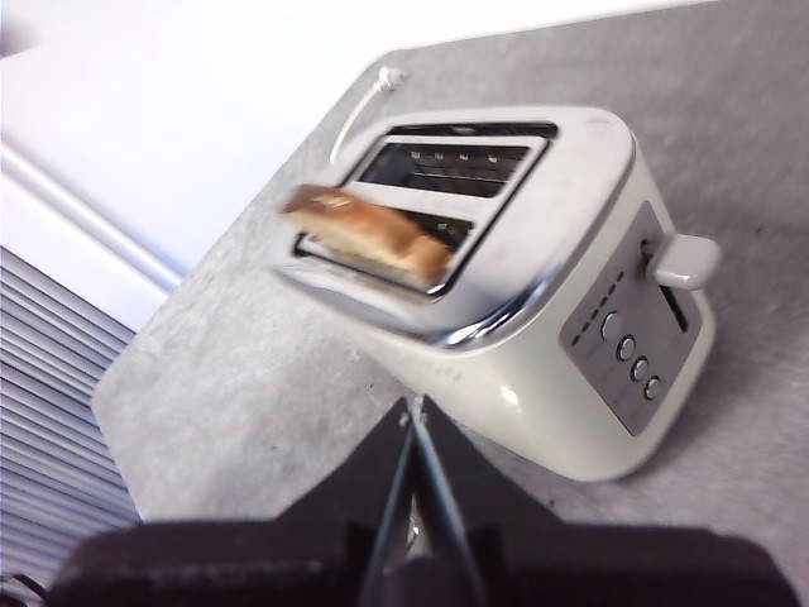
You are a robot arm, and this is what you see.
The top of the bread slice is 21.6 cm above the tabletop.
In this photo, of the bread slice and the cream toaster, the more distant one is the bread slice.
